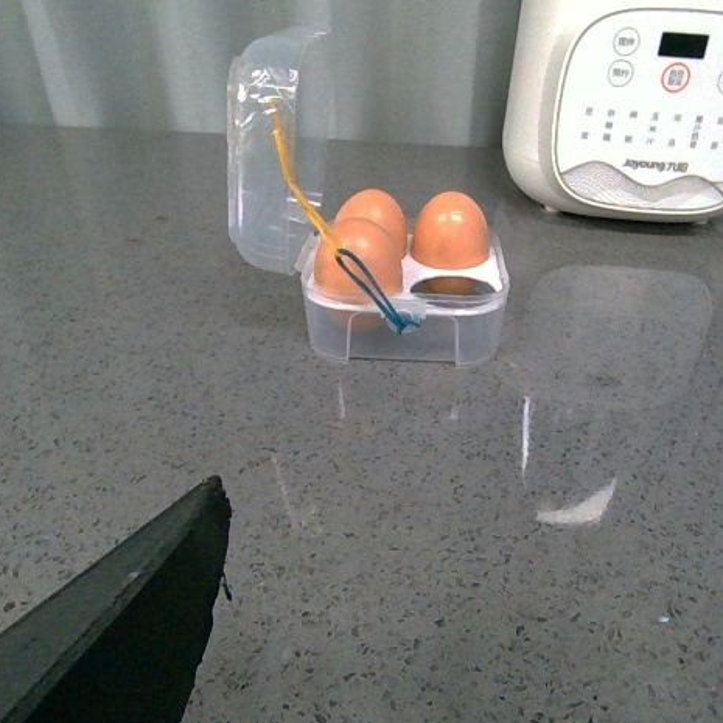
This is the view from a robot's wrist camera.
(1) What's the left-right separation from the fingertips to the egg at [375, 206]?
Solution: 34 millimetres to the left.
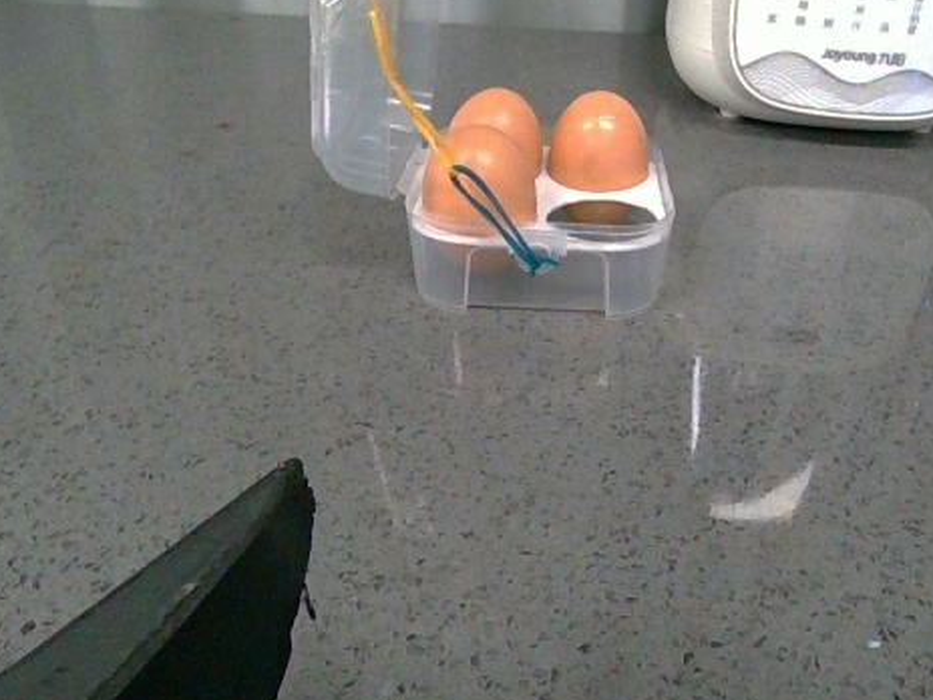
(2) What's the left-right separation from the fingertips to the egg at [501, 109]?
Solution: 34 millimetres to the left.
